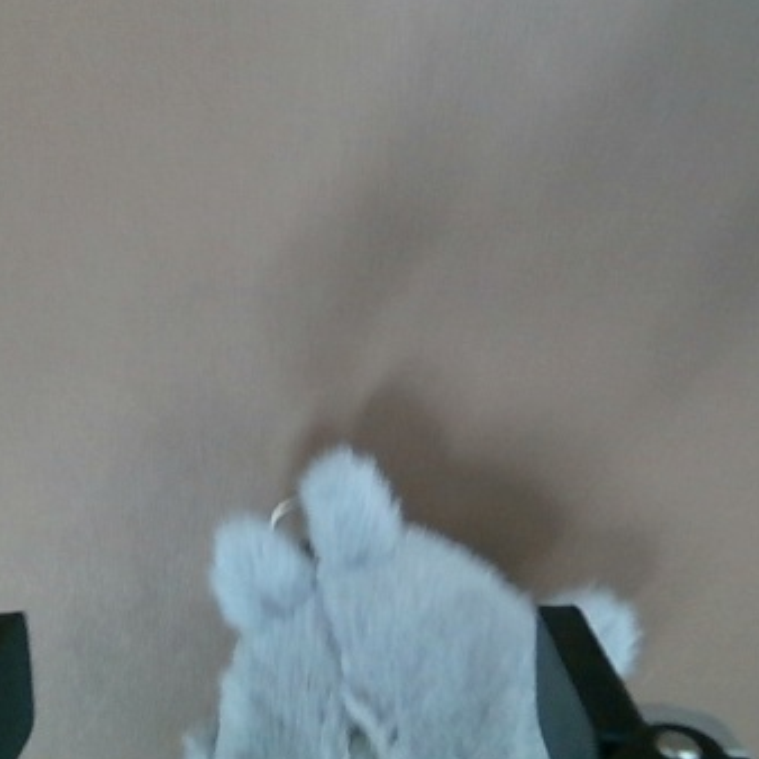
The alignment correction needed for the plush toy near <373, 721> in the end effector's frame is 2 centimetres to the right and 3 centimetres down.
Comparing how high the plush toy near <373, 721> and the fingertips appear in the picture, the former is lower.
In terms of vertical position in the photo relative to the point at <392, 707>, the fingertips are further up.
